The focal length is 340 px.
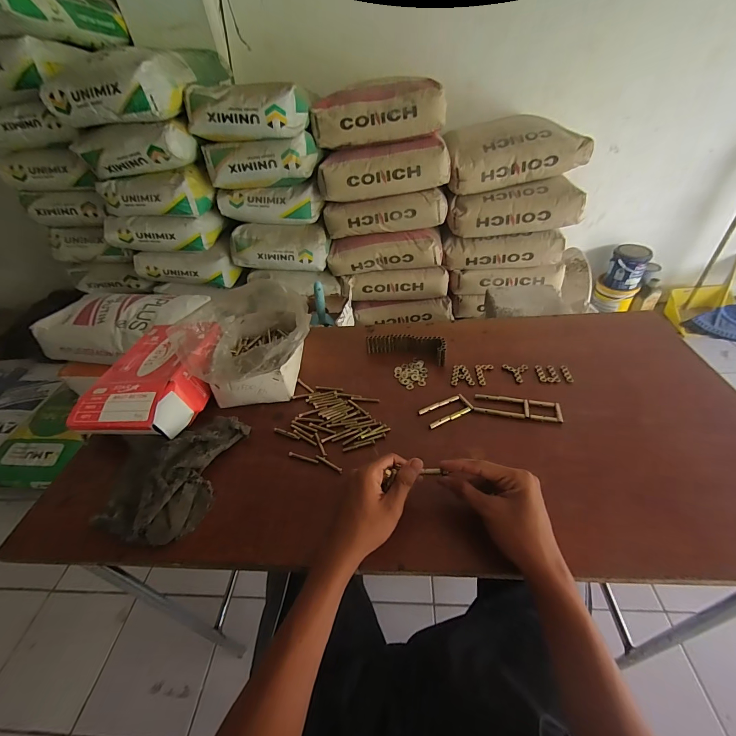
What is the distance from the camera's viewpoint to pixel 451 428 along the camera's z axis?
517mm

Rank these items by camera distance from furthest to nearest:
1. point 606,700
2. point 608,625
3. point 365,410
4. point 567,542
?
1. point 608,625
2. point 365,410
3. point 567,542
4. point 606,700

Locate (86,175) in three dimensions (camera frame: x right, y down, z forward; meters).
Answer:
(-0.993, -0.680, 1.214)

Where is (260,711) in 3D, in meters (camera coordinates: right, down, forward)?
(-0.093, 0.297, 0.297)

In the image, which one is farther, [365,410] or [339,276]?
[339,276]

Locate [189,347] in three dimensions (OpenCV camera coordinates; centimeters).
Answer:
(-29.9, -3.4, 57.7)

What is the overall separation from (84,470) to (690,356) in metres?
0.990

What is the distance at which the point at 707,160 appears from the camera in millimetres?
1459

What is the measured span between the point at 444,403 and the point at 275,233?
928mm

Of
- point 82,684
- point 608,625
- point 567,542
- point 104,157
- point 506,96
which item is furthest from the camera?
point 506,96

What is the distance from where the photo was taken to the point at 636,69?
1325 mm

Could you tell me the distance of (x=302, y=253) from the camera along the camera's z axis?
119.2 centimetres

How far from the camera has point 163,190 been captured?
3.540 feet

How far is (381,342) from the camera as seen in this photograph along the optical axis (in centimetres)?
65.8

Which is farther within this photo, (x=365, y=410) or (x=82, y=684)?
(x=82, y=684)

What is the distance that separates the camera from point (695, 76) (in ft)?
4.350

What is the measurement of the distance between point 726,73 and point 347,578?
84.35 inches

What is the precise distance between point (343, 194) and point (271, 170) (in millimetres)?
231

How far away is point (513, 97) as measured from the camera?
4.663 feet

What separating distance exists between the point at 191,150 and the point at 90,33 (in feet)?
1.856

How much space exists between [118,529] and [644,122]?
2.140 m

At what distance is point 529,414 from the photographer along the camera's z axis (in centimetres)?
52.0

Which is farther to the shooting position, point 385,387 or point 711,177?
point 711,177
